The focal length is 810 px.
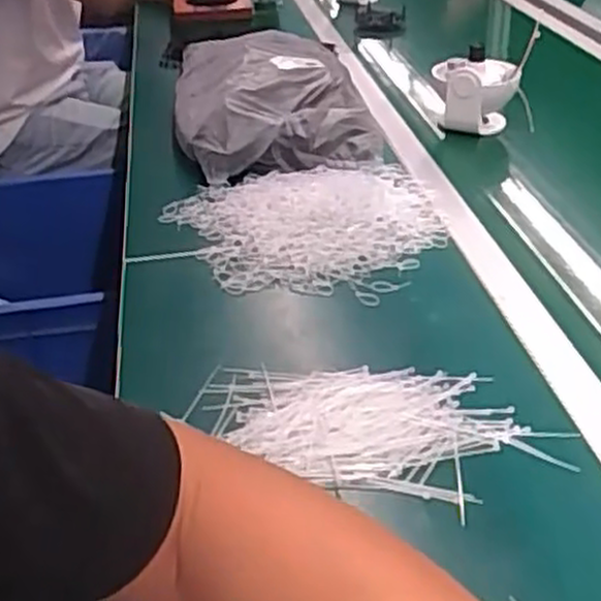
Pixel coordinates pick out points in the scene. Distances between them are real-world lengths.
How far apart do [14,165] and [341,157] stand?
0.778m

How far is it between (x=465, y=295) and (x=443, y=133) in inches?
16.51

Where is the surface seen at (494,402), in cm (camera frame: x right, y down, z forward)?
(15.1, 7.8, 65.0)

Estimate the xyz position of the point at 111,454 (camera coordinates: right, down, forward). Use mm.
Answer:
(-78, 63, 344)

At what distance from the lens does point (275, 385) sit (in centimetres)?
66.9

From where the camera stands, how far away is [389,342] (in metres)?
0.712

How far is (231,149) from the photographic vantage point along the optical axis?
96.3 cm

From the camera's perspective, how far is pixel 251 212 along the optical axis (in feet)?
2.921

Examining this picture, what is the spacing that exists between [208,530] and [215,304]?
43.0cm

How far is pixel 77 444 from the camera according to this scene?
329mm

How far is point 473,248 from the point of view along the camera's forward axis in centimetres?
84.2

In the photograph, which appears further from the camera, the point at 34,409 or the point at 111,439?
the point at 111,439

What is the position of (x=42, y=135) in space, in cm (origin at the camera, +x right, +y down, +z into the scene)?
(-48.8, -31.2, 150.7)

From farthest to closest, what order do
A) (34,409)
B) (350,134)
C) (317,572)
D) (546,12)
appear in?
(546,12) > (350,134) > (317,572) > (34,409)

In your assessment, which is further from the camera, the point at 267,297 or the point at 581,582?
the point at 267,297

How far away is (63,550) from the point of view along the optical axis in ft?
1.077

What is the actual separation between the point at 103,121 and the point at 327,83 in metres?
0.637

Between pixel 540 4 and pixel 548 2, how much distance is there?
0.018 m

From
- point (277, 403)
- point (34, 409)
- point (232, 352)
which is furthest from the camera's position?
point (232, 352)

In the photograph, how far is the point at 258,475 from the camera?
384mm

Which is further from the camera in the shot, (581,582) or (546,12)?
(546,12)

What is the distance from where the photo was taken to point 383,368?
68.1cm

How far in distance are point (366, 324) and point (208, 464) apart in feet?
1.247
